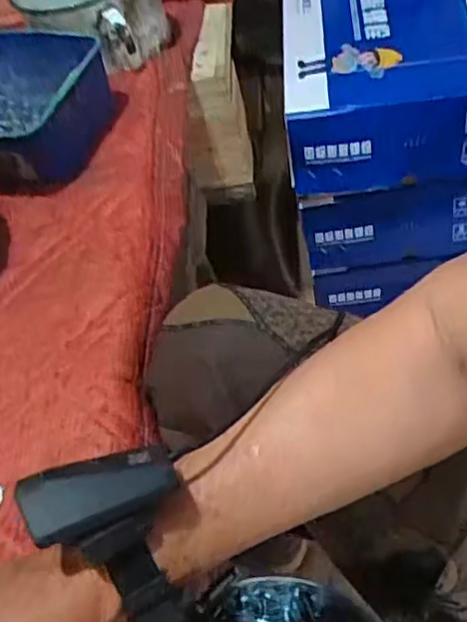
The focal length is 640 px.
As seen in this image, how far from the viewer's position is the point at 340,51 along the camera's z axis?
825 mm

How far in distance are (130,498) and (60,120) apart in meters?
0.38

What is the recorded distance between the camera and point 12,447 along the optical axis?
43.6cm

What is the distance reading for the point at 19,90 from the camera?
0.70 meters

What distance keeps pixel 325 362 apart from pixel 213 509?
0.10 metres

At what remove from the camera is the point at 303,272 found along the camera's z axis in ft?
3.72

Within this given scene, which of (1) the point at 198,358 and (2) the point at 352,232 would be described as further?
(2) the point at 352,232

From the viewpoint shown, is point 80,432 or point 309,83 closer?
point 80,432

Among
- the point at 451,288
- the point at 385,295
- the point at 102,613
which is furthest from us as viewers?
the point at 385,295

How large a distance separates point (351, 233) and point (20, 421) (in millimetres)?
572

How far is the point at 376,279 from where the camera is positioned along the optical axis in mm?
960

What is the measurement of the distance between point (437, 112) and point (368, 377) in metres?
0.52

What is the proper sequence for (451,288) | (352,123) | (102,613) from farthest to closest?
(352,123) > (451,288) > (102,613)

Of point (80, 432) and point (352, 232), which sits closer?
point (80, 432)

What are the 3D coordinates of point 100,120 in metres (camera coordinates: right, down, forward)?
(-0.120, -0.172, 0.619)

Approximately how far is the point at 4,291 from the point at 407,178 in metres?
0.52

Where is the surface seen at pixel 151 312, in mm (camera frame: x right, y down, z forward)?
(-63, 2, 507)

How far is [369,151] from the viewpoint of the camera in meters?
0.78

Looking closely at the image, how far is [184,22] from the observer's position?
75.1 centimetres

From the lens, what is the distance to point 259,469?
0.33m

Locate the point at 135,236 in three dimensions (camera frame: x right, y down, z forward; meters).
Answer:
(-0.080, -0.060, 0.548)

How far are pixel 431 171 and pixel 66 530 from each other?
2.207 ft

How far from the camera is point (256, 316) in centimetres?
41.4
